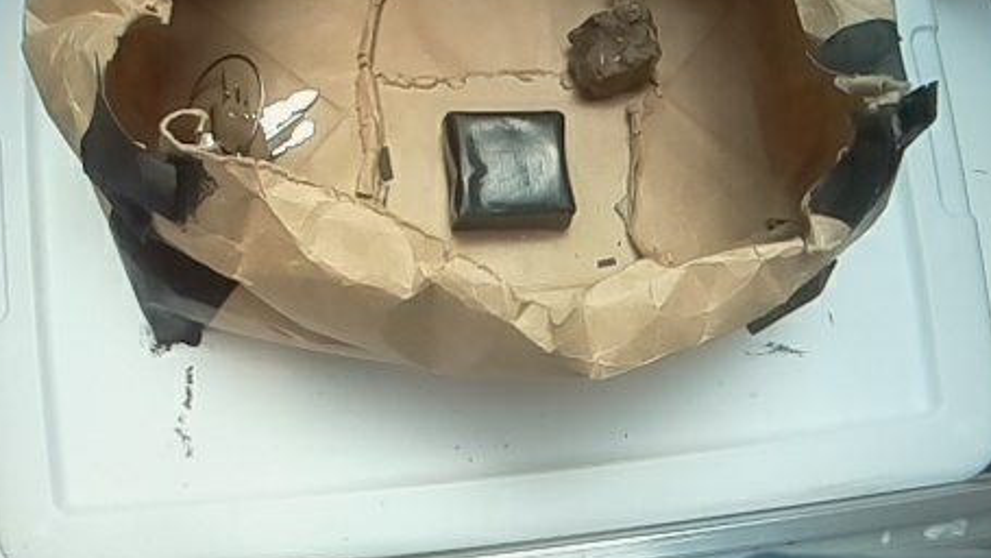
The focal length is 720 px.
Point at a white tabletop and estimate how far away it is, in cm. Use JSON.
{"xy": [475, 434], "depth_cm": 28.8}
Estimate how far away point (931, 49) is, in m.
0.288
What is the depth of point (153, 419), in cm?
29.1
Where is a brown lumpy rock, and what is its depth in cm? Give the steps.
Pixel: (617, 49)
Opposite edges: (567, 58), (656, 36)
Apparent size = sqrt((656 - 567)^2 + (58 - 36)^2) = 92 px
True size ≈ 3.5 cm
Depth = focal length * true size / apparent size = 720 * 3.5 / 92 = 27.4 cm
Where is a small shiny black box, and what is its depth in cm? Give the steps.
Pixel: (508, 171)
Opposite edges: (448, 174), (568, 170)
Apparent size = sqrt((568 - 448)^2 + (174 - 170)^2) = 120 px
True size ≈ 4.7 cm
Depth = focal length * true size / apparent size = 720 * 4.7 / 120 = 28.2 cm
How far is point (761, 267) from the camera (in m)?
0.192
